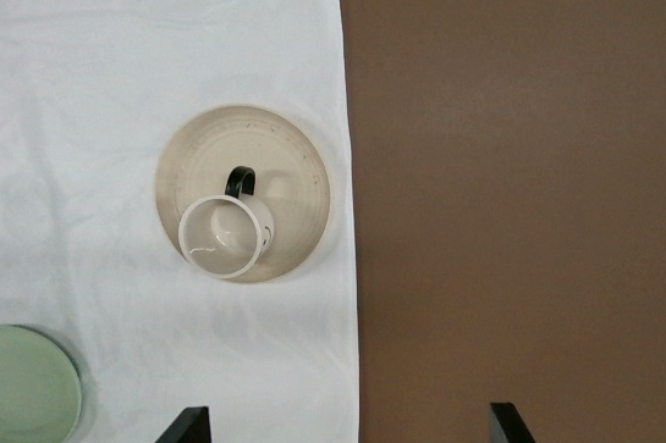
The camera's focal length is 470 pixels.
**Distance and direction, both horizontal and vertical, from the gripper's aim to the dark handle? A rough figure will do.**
Roughly 15 cm left and 8 cm up.

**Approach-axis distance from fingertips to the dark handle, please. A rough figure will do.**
Estimated 40 cm.

